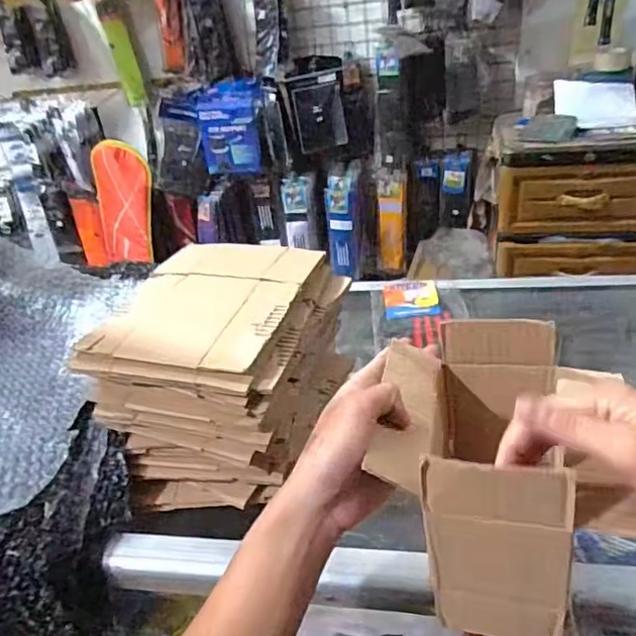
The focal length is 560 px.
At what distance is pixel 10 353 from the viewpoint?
577mm

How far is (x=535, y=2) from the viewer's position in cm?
160.8

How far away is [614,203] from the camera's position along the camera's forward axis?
1.466 meters

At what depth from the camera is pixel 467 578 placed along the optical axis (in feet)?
1.117

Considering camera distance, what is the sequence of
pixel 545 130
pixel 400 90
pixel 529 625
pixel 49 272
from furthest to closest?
pixel 400 90, pixel 545 130, pixel 49 272, pixel 529 625

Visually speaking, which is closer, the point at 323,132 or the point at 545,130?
the point at 545,130

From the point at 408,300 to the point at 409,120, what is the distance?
4.191ft

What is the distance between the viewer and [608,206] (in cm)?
147.5

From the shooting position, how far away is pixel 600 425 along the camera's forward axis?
0.260 m

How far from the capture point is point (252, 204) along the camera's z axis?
6.502ft

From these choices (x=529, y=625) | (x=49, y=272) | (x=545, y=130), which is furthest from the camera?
(x=545, y=130)

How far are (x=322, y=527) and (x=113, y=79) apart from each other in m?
2.070

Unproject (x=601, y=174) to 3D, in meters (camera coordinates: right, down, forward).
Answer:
(0.725, -0.368, 1.441)

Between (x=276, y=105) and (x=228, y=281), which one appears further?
(x=276, y=105)

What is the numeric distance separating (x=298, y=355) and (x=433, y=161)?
1.544m

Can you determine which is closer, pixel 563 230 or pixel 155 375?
pixel 155 375

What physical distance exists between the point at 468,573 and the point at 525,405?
125 mm

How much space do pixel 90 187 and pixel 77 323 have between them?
154.9 cm

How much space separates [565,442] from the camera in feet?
0.881

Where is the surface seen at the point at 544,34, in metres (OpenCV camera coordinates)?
(0.663, -0.829, 1.647)

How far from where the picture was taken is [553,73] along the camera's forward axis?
1698 mm

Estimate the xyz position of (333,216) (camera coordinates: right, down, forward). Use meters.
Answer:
(0.052, -0.338, 1.877)

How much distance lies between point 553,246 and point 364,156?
69.0 cm
